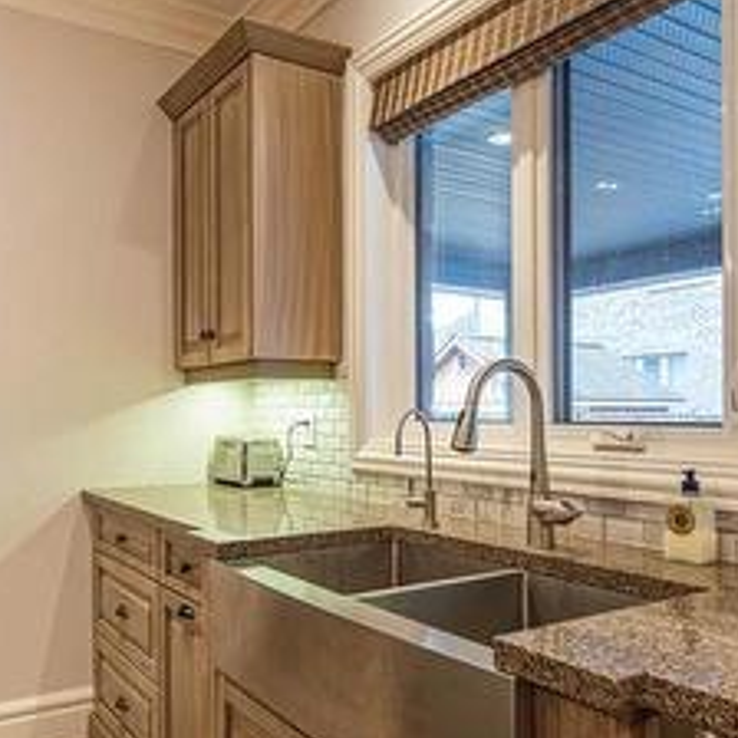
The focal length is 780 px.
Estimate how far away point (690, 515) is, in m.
1.488
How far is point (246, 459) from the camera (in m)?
2.805
